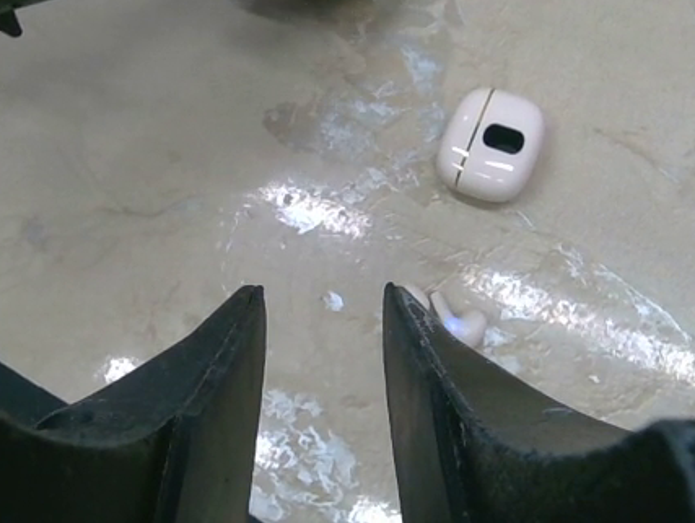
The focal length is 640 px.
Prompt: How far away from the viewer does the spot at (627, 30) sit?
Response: 0.318 meters

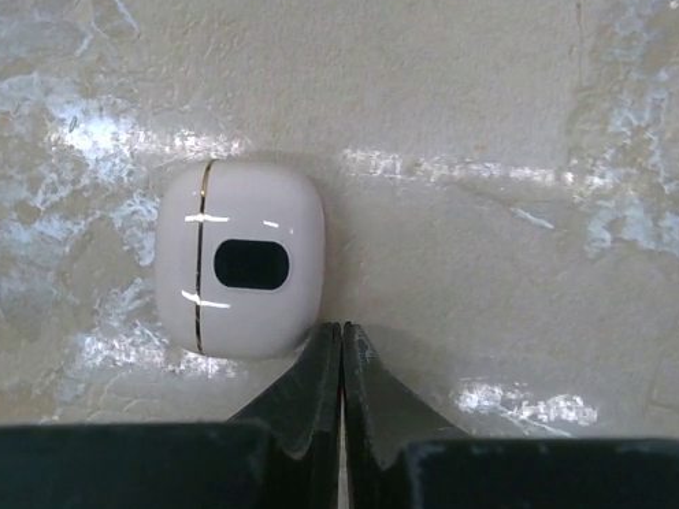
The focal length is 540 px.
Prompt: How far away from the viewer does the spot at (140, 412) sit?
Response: 0.164 meters

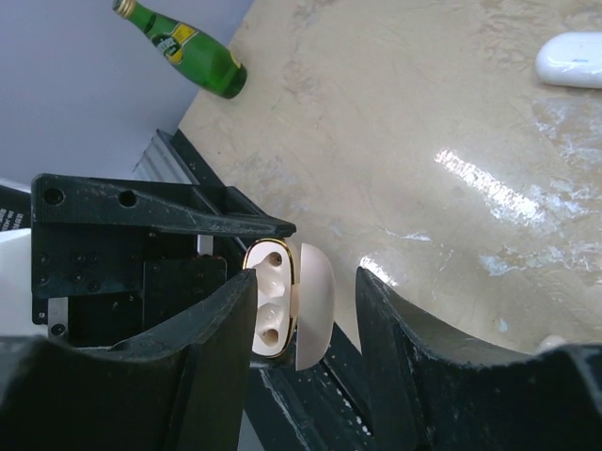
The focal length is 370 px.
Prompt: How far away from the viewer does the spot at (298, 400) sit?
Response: 0.373 meters

